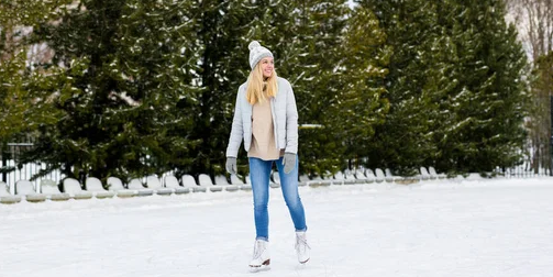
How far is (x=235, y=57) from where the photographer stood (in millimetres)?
18157

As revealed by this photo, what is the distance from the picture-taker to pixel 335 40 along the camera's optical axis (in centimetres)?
2193

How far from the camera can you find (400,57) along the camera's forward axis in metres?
25.4

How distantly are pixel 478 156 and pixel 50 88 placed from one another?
66.1 feet

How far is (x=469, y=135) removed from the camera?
2939 cm

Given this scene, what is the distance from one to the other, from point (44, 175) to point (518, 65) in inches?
861

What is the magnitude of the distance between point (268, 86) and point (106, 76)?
9784 mm

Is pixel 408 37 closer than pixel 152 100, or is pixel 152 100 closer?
pixel 152 100

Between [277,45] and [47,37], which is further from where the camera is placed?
[277,45]

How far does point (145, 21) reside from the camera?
1596cm

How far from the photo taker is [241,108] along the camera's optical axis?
625cm

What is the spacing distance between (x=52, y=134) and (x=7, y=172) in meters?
1.29

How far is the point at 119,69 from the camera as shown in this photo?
15.1 m

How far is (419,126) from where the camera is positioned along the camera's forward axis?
2403cm

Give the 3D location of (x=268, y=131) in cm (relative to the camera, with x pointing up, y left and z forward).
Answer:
(6, 7, 609)

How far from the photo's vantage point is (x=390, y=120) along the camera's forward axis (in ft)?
78.9

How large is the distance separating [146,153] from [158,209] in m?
2.36

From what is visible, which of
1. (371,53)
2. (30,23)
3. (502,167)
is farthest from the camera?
(502,167)

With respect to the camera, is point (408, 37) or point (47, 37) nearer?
point (47, 37)

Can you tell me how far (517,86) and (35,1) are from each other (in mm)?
21912

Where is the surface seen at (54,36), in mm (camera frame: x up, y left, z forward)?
(2330, 5089, 15485)

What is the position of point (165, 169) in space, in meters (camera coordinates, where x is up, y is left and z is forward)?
(-0.77, 2.71, 16.57)

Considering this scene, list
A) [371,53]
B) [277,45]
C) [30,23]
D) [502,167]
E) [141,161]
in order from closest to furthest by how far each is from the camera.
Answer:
[30,23], [141,161], [277,45], [371,53], [502,167]
